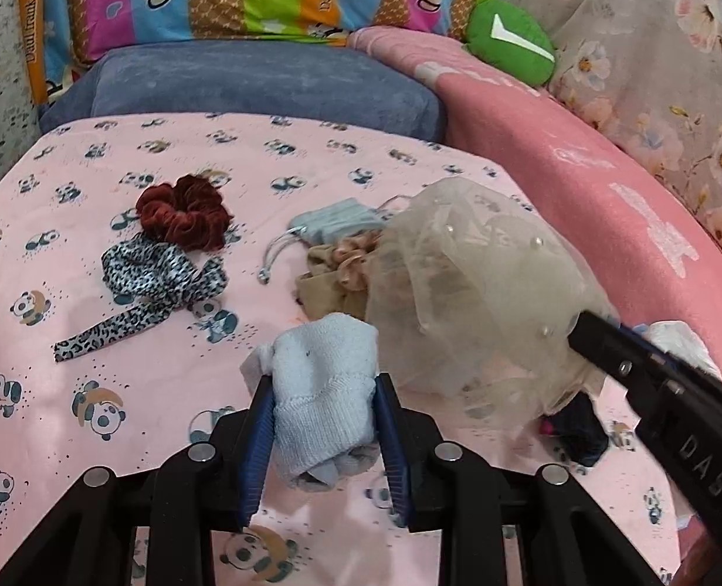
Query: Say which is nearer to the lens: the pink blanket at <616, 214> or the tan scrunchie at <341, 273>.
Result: The tan scrunchie is closer to the camera.
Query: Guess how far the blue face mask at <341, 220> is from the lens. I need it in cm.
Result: Depth: 29.0 centimeters.
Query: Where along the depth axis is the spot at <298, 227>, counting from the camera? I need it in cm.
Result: Estimated at 27.4 centimeters.
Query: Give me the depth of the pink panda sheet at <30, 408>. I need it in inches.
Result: Roughly 5.3 inches from the viewpoint.
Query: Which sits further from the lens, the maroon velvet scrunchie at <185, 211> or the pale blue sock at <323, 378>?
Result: That's the maroon velvet scrunchie.
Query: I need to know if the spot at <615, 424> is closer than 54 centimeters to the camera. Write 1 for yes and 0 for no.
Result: 1
